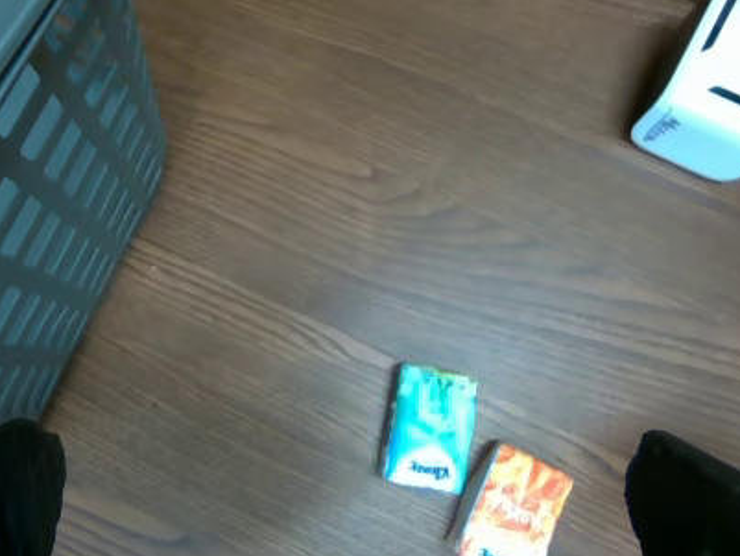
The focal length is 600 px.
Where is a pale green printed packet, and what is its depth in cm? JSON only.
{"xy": [434, 409], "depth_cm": 38.7}
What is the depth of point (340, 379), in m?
0.417
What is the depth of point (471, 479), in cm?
40.3
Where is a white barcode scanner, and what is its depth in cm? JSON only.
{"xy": [716, 124], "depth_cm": 41.1}
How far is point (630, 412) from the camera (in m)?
0.420
